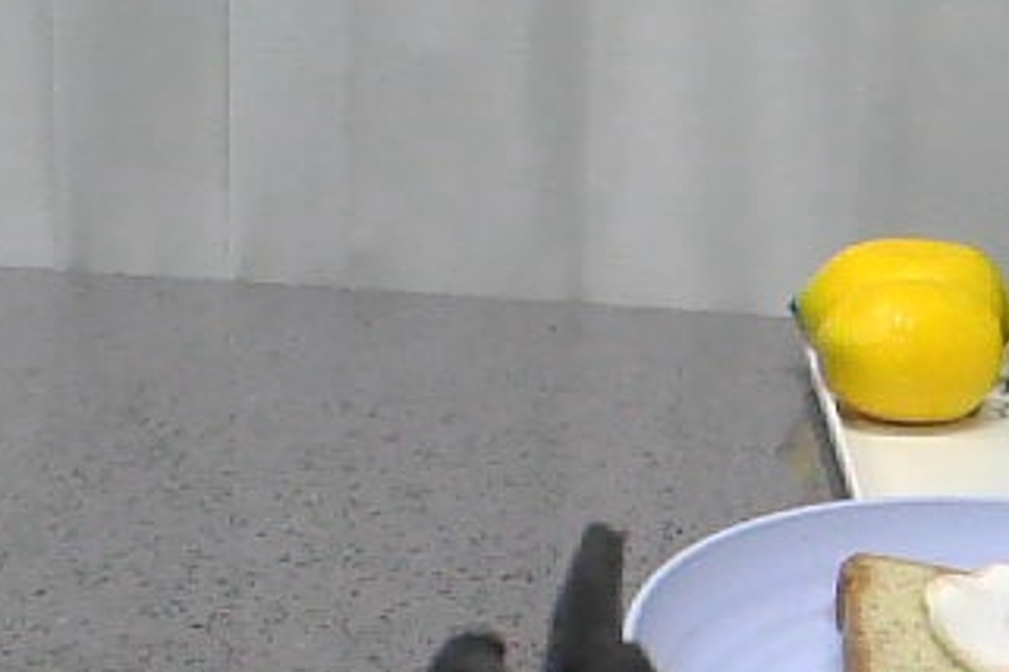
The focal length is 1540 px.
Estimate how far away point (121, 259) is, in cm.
80.7
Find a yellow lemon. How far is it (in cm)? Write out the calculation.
Pixel: (909, 350)
Endpoints: (815, 351), (1001, 351)
Span in pixels = 1001 - 815 = 186 px
Actual span ≈ 7.0 cm
Distance from the camera = focal length * actual span / span in pixels = 1540 * 7.0 / 186 = 58.0 cm
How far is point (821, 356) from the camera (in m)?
0.603
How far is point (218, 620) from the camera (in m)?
0.410
